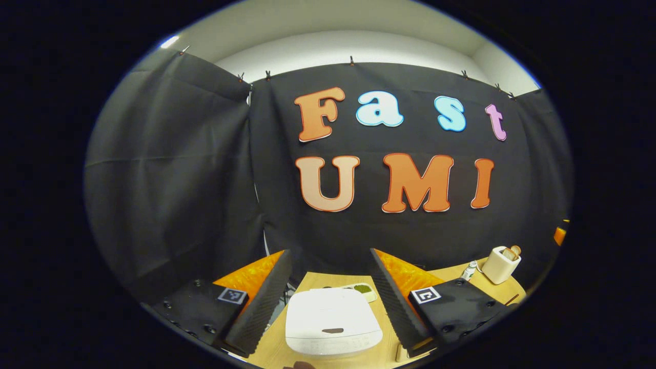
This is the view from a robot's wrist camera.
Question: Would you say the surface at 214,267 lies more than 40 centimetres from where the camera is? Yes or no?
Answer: Yes.

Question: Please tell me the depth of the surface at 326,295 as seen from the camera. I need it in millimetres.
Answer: Roughly 406 millimetres.

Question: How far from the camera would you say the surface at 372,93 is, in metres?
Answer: Roughly 0.691 metres.

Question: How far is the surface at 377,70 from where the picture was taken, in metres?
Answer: Roughly 0.659 metres.

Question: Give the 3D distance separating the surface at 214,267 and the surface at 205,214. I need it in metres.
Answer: Roughly 0.287 metres.

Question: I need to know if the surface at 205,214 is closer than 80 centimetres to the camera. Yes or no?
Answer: Yes.

